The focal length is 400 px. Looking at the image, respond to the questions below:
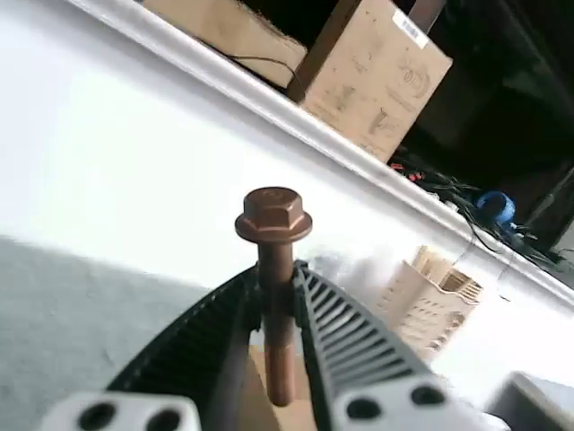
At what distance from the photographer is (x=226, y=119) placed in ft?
1.501

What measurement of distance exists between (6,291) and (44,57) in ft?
0.673

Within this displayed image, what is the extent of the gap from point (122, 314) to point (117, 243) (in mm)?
96

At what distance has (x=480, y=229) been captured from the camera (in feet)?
2.377

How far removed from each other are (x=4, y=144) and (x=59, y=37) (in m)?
0.109

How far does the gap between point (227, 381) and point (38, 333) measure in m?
0.293

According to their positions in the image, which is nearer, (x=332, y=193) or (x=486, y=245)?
(x=332, y=193)

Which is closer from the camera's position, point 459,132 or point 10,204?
point 10,204

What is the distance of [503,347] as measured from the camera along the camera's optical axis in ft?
2.958

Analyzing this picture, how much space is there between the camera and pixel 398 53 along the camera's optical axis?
1.758 feet

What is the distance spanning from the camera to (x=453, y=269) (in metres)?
0.666

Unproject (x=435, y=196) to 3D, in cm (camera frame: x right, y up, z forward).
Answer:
(25.8, 3.4, 70.5)

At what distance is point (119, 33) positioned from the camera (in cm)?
37.9

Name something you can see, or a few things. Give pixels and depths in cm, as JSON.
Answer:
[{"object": "white label", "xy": [409, 28], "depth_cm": 53.0}, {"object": "shelf carton", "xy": [373, 86], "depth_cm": 53.8}]

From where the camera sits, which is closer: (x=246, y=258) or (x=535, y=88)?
(x=246, y=258)

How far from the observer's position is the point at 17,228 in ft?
1.324

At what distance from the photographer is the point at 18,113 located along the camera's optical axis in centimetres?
36.7

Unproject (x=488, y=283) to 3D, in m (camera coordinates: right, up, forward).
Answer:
(0.388, -0.130, 0.784)
